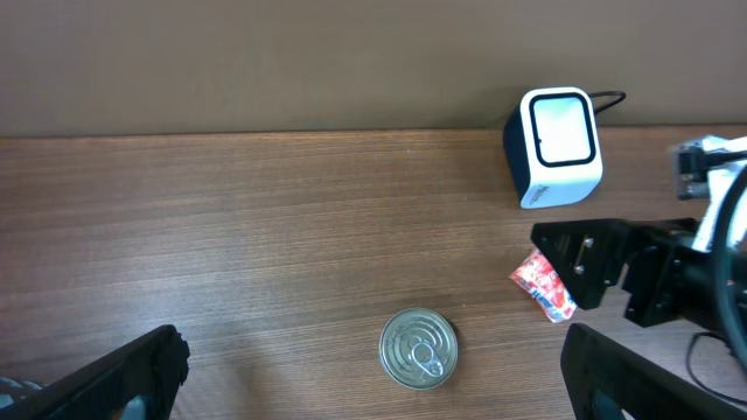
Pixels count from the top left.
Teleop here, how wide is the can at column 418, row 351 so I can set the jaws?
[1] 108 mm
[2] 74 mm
[2] 74 mm
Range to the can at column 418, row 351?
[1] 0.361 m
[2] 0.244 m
[1] 0.361 m
